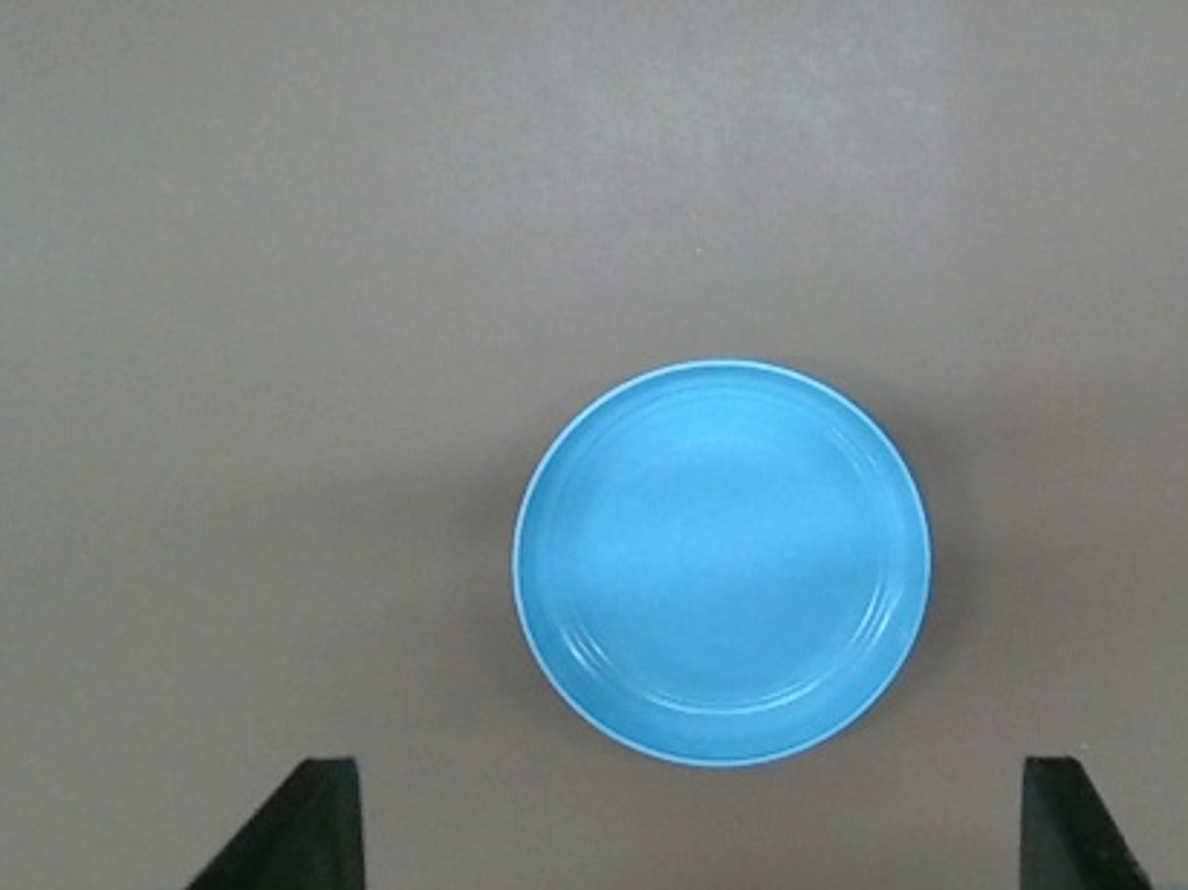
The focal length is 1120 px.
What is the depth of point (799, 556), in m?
0.549
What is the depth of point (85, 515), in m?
0.540
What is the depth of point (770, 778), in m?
0.567
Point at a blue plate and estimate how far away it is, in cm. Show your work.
Position in the image: (721, 541)
Edges: (515, 563), (929, 563)
Apparent size = 929 - 515 = 414 px
Physical size ≈ 19.6 cm
Distance = focal length * physical size / apparent size = 1120 * 19.6 / 414 = 53.0 cm
